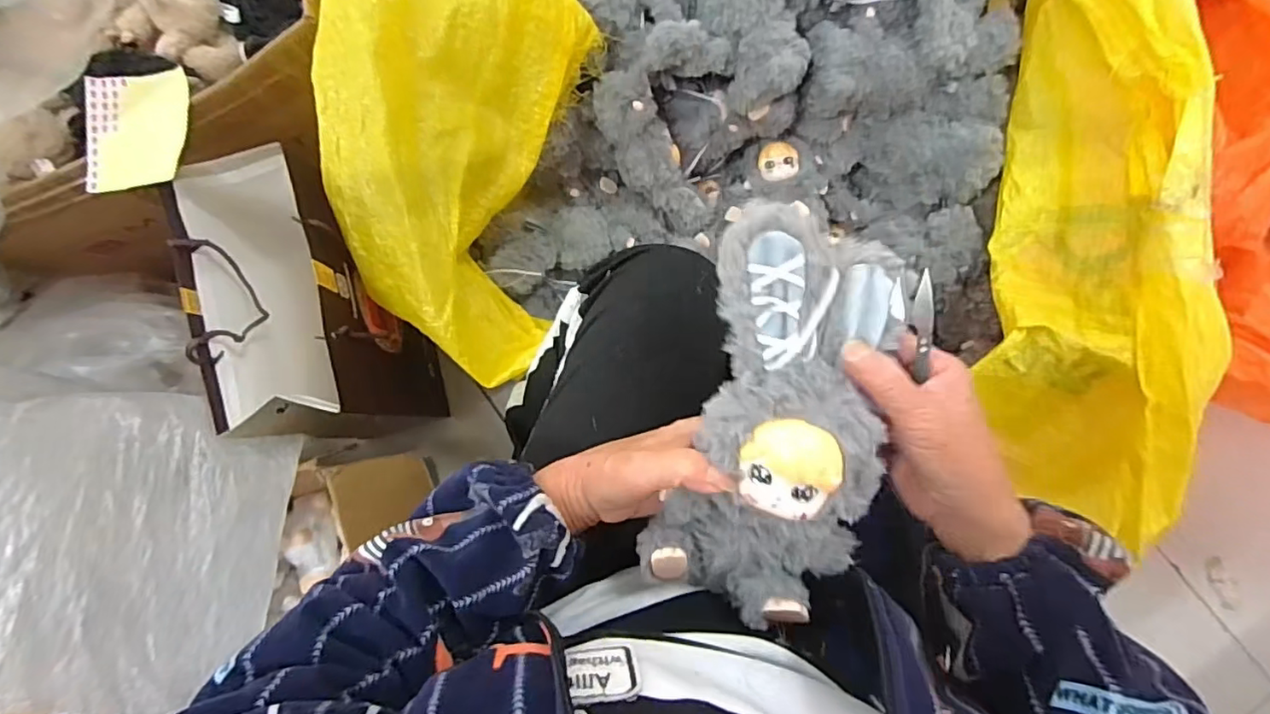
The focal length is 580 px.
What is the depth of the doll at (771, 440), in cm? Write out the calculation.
Edges: (860, 240), (751, 630)
Physical span ≈ 21.8 cm
Span in pixels = √((860 - 751)² + (630 - 240)²) = 405 px
Depth = focal length · physical span / span in pixels = 580 · 21.8 / 405 = 31.2 cm
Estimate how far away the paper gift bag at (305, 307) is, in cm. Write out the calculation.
Edges: (264, 145), (344, 438)
Physical span ≈ 35.6 cm
Span in pixels = √((344 - 264)² + (438 - 145)²) = 304 px
Depth = focal length · physical span / span in pixels = 580 · 35.6 / 304 = 67.9 cm
